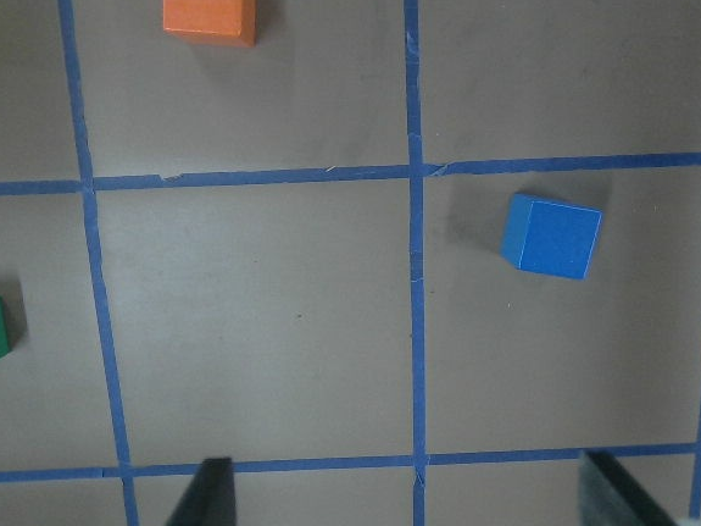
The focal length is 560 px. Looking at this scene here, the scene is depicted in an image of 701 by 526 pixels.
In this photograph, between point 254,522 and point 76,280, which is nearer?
point 76,280

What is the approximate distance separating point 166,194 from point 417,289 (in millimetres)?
205

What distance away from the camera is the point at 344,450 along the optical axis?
1.545ft

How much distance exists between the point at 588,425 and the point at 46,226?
45.9 cm

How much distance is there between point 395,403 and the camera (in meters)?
0.461

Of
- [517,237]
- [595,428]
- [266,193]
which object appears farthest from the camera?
[595,428]

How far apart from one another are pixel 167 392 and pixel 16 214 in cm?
17.8

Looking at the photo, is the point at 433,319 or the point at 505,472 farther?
the point at 505,472

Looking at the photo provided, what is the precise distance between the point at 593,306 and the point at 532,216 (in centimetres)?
11.6

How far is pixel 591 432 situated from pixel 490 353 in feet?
0.371

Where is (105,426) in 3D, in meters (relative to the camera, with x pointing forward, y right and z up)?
(0.469, -0.201, -0.134)

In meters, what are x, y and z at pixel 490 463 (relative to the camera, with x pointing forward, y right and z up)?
(0.472, 0.118, -0.168)

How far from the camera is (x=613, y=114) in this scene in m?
0.410

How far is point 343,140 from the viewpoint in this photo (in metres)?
0.417

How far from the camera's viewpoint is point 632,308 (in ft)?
1.450

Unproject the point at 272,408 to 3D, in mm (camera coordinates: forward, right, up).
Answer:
(463, -64, -119)

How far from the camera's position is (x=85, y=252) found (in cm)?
43.7

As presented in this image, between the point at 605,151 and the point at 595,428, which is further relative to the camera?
the point at 595,428

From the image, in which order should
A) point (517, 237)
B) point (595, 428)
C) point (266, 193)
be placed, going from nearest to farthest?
point (517, 237), point (266, 193), point (595, 428)

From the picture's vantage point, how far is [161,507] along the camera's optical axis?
1.588 feet

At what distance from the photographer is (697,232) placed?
428 mm

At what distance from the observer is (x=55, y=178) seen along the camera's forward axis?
0.425 meters

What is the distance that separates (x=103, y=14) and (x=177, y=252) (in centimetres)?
17.6
